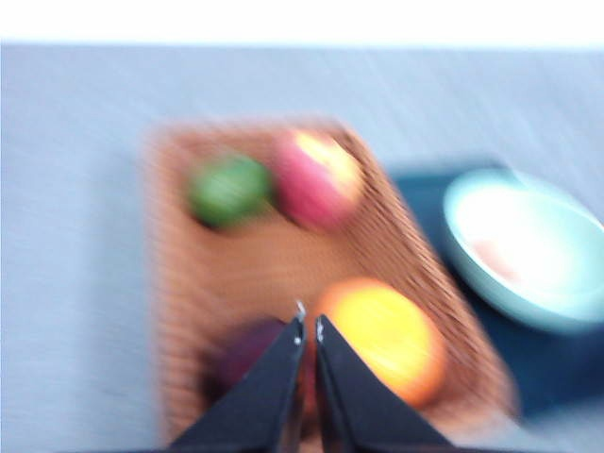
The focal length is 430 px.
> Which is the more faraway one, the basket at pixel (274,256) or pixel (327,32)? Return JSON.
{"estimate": "pixel (327,32)"}
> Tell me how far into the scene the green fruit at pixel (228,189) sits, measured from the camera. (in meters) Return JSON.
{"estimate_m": 0.348}
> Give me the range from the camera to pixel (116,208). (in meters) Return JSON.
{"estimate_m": 0.403}
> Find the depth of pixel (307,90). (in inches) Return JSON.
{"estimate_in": 23.8}
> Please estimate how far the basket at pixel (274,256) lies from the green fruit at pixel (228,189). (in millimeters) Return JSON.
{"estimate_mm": 70}
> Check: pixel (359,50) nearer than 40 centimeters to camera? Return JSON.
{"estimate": false}
